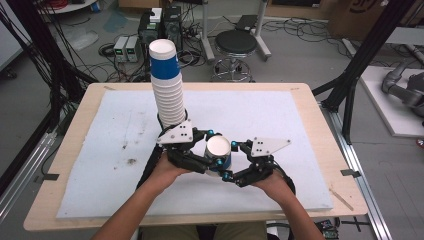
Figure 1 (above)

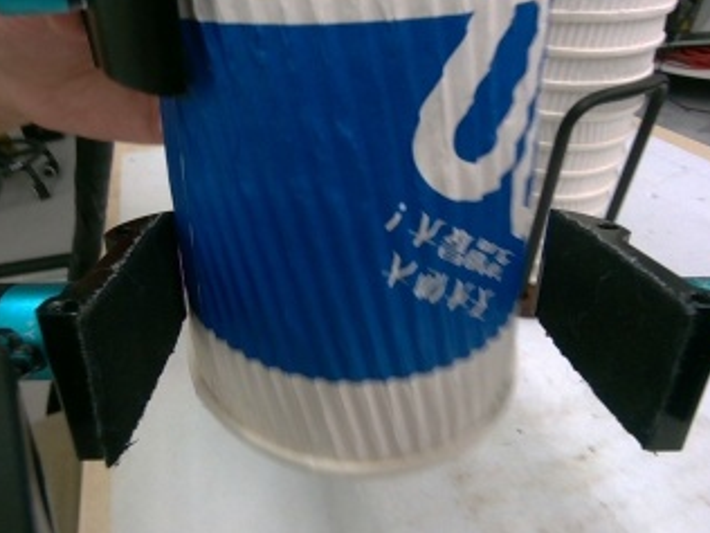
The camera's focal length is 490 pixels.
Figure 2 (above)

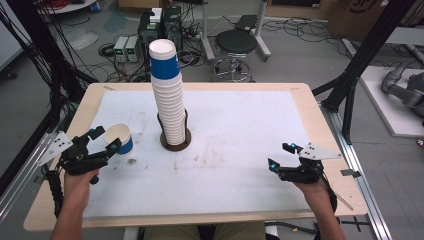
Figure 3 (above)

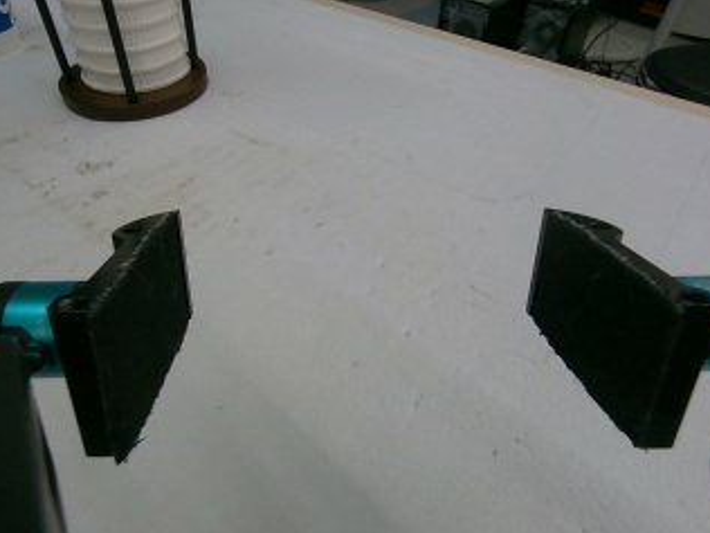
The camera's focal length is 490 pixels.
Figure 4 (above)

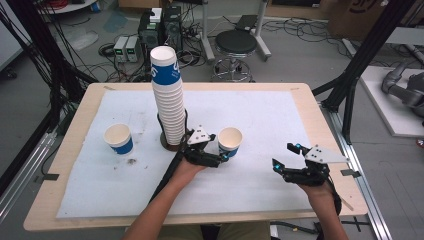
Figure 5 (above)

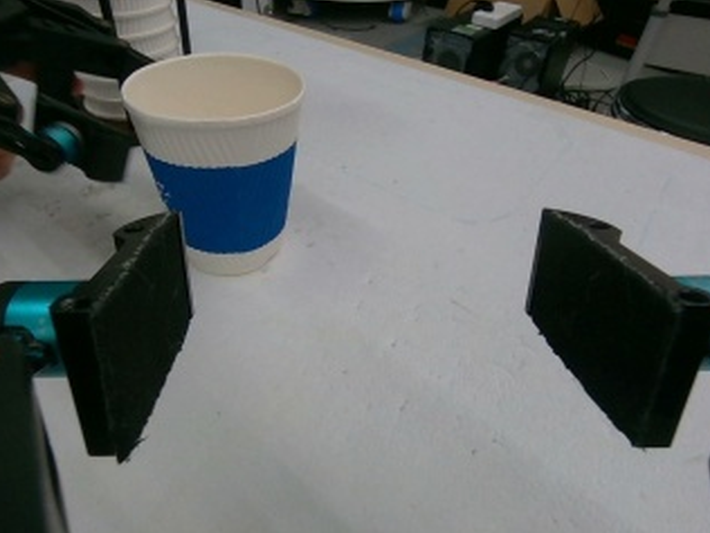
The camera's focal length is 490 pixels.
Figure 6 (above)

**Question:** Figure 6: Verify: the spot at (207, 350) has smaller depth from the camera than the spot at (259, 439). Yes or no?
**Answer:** No.

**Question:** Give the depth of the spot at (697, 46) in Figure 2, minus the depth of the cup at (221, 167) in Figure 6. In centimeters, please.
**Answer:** 241.9

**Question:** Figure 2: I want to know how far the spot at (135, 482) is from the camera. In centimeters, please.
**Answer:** 20.7

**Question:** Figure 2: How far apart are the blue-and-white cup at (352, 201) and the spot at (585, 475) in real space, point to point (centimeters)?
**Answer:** 19.2

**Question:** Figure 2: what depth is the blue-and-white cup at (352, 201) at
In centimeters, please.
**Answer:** 8.0

